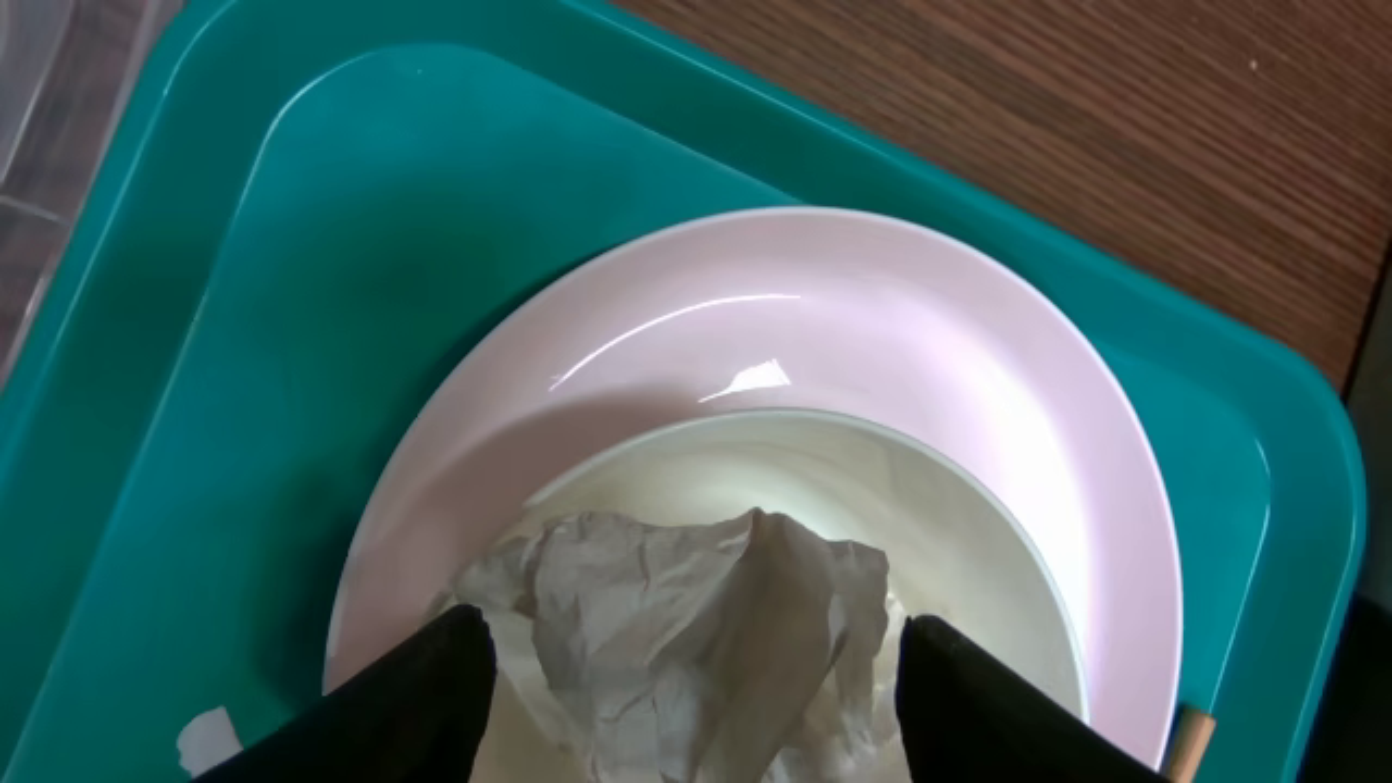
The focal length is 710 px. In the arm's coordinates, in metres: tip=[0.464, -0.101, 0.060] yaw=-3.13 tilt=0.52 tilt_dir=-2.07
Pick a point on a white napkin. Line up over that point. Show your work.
White napkin: pixel (688, 638)
Where the gripper would land: (690, 643)
Error right in the picture: about -0.001 m
Error up in the picture: about 0.002 m
Picture right, in the arm's axes = (cos(yaw), sin(yaw)) = (cos(-3.13), sin(-3.13)) = (-1.000, -0.012)
Picture up, in the arm's axes = (-sin(yaw), cos(yaw)) = (0.012, -1.000)
Move = error right * picture right + error up * picture up = -0.001 * (-1.000, -0.012) + 0.002 * (0.012, -1.000) = (0.001, -0.002) m
Goal = tip + move = (0.464, -0.101) + (0.001, -0.002) = (0.465, -0.103) m
Distance to move = sqrt(0.001^2 + (-0.002)^2) = 0.002 m
Lined up to begin with (within 0.02 m)? 0.002 < 0.02, so yes
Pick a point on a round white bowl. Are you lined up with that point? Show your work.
Round white bowl: pixel (818, 466)
Where the gripper would land: (690, 643)
Error right in the picture: about 0.041 m
Error up in the picture: about 0.019 m
Picture right, in the arm's axes = (cos(yaw), sin(yaw)) = (cos(-3.13), sin(-3.13)) = (-1.000, -0.012)
Picture up, in the arm's axes = (-sin(yaw), cos(yaw)) = (0.012, -1.000)
Move = error right * picture right + error up * picture up = 0.041 * (-1.000, -0.012) + 0.019 * (0.012, -1.000) = (-0.041, -0.019) m
Goal = tip + move = (0.464, -0.101) + (-0.041, -0.019) = (0.423, -0.120) m
Distance to move = sqrt((-0.041)^2 + (-0.019)^2) = 0.045 m
Lined up (within 0.02 m)? 0.045 >= 0.02, so no
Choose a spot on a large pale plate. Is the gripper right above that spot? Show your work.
Large pale plate: pixel (805, 305)
Where the gripper would land: (690, 643)
Error right in the picture: about 0.037 m
Error up in the picture: about 0.053 m
Picture right, in the arm's axes = (cos(yaw), sin(yaw)) = (cos(-3.13), sin(-3.13)) = (-1.000, -0.012)
Picture up, in the arm's axes = (-sin(yaw), cos(yaw)) = (0.012, -1.000)
Move = error right * picture right + error up * picture up = 0.037 * (-1.000, -0.012) + 0.053 * (0.012, -1.000) = (-0.036, -0.053) m
Goal = tip + move = (0.464, -0.101) + (-0.036, -0.053) = (0.428, -0.154) m
Distance to move = sqrt((-0.036)^2 + (-0.053)^2) = 0.064 m
Lined up (within 0.02 m)? 0.064 >= 0.02, so no
